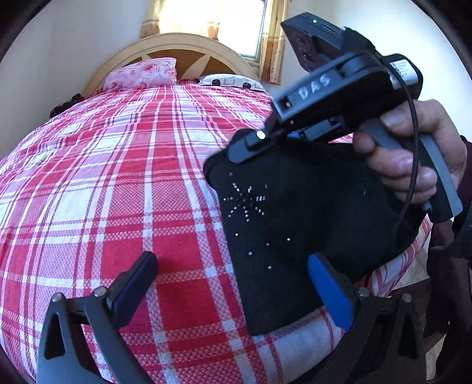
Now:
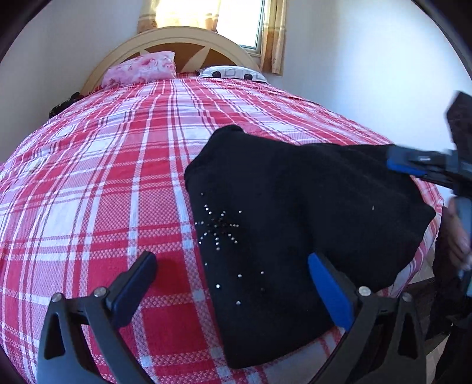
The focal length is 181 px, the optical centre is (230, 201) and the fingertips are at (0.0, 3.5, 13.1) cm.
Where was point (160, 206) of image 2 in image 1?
[173, 195]
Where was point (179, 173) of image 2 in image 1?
[188, 169]
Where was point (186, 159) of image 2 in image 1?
[194, 157]
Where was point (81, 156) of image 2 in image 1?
[90, 151]
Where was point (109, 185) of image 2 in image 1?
[121, 177]
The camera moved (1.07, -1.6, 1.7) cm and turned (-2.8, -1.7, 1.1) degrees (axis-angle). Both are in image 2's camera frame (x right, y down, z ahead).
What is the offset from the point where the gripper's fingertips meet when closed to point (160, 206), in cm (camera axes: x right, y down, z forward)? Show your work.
Match in image 1: (173, 195)
Lens distortion: small
Without the rotation = (173, 195) rotated by (2.8, 1.7, -1.1) degrees = (179, 187)
Parallax in x = 179 - 160 = 19 px
Pixels from centre = 179 - 230 = -51 px
Depth = (focal length * move right - pixels from centre * move ahead) / parallax = (181 * 1.07 - (-51) * 1.7) / 19 = (193.67 - (-86.7)) / 19 = 280.37 / 19 = 14.8 cm
Right of the camera ≈ -6.0 cm
Down from the camera ≈ 0.4 cm
Offset = (right, down, depth) - fingertips = (-6.0, 0.4, 14.8) - (0.0, 3.5, 13.1) = (-6.0, -3.1, 1.7) cm
Between the fingers? no
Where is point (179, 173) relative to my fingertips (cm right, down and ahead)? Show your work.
Match in image 1: (188, 169)
Lens distortion: small
Without the rotation = (188, 169) rotated by (2.8, 1.7, -1.1) degrees = (193, 161)
Parallax in x = 193 - 179 = 14 px
Pixels from centre = 193 - 230 = -37 px
Depth = (focal length * move right - pixels from centre * move ahead) / parallax = (181 * 1.07 - (-37) * 1.7) / 14 = (193.67 - (-62.9)) / 14 = 256.57 / 14 = 18.3 cm
Right of the camera ≈ -5.4 cm
Down from the camera ≈ -2.9 cm
Offset = (right, down, depth) - fingertips = (-5.4, -2.9, 18.3) - (0.0, 3.5, 13.1) = (-5.4, -6.4, 5.2) cm
Between the fingers? no
